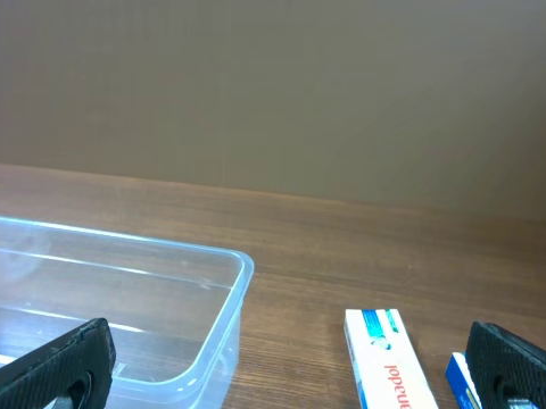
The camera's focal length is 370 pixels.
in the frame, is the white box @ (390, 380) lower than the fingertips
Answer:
Yes.
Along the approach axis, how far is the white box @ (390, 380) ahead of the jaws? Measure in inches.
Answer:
That'd be 5.2 in.
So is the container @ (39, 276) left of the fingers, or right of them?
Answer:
Left!
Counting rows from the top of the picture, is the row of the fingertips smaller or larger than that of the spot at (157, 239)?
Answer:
The row number is larger for the fingertips.
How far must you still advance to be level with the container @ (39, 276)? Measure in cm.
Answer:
Still 19.7 cm.
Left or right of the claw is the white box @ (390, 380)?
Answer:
Looks like right.
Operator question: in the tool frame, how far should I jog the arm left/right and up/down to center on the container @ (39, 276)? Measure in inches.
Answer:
It's 9.3 in to the left and 4.9 in down.
